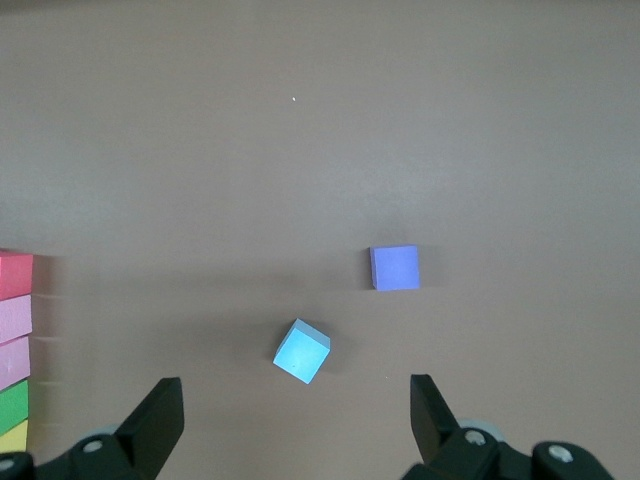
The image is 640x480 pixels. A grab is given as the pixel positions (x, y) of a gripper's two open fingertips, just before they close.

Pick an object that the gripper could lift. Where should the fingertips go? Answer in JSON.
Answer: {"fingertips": [[279, 334], [325, 363]]}

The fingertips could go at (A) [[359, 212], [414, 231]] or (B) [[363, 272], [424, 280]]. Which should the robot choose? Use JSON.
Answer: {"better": "B", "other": "misses"}

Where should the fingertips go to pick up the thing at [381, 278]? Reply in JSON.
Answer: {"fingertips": [[366, 268], [420, 264]]}

